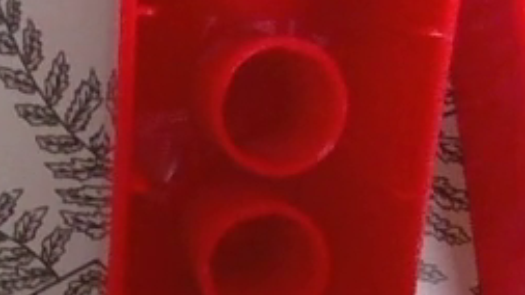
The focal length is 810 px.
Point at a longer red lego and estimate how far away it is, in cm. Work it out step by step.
Position in the image: (285, 57)
Opposite edges: (115, 169), (428, 183)
Size in pixels = √((428 - 115)² + (183 - 169)²) = 313 px
Real size ≈ 3.1 cm
Distance from the camera = focal length × real size / size in pixels = 810 × 3.1 / 313 = 8.0 cm
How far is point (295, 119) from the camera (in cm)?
8.0
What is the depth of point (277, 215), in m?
0.08
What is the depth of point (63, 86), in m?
0.10
